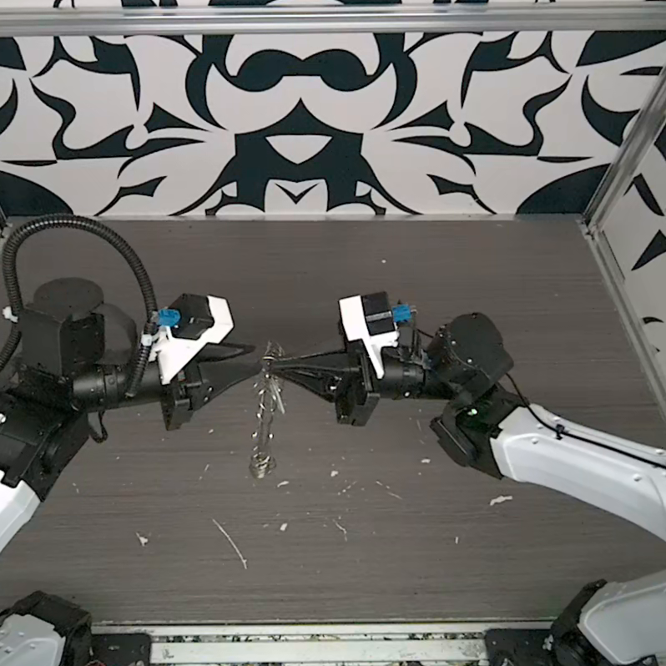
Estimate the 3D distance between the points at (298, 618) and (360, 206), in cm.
74.9
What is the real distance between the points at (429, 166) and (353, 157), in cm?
14.6
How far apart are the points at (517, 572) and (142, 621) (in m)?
0.488
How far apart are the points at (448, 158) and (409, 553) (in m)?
0.699
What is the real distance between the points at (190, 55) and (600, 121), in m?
0.719
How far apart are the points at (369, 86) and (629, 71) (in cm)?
42.1
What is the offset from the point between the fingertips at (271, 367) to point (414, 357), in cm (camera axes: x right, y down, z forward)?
14.3, -1.2, -1.4
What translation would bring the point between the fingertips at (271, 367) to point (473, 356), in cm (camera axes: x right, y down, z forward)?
18.7, -1.8, -6.4
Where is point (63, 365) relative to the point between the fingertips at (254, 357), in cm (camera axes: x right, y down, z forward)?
-15.4, -0.9, -12.8
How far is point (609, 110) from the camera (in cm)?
109.8
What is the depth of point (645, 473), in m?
0.499
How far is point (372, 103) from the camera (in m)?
1.077
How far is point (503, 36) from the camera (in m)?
0.991
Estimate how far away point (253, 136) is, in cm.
112.7
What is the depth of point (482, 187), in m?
1.236
